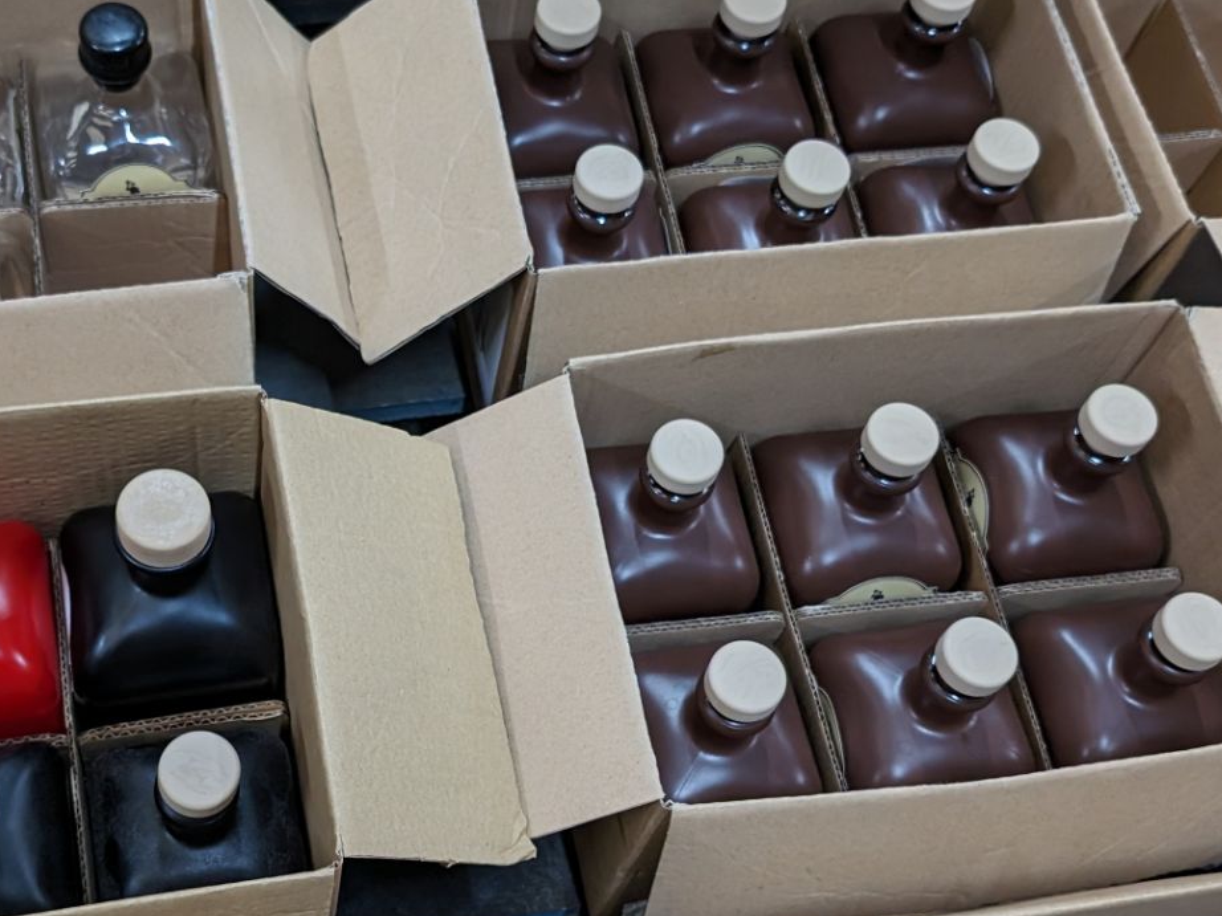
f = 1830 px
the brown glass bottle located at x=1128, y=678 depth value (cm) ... 77.3
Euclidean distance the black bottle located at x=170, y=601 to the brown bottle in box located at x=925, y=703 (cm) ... 31.3
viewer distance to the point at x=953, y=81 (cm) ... 93.2
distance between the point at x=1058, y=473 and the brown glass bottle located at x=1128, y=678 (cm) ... 10.0
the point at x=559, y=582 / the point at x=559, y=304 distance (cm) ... 13.5
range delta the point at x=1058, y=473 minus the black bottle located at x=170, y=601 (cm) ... 11.6
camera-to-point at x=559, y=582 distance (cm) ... 73.3
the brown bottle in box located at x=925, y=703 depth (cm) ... 75.5
